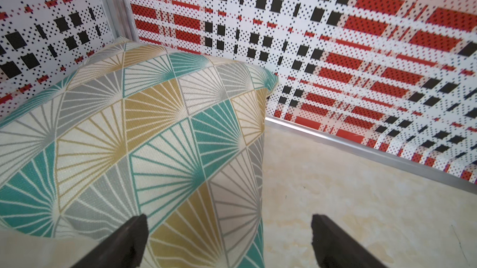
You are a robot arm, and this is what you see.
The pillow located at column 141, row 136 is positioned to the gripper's left.
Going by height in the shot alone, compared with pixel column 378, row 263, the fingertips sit higher.
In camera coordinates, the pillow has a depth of 18.8 cm.
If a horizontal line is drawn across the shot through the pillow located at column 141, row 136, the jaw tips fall below it.
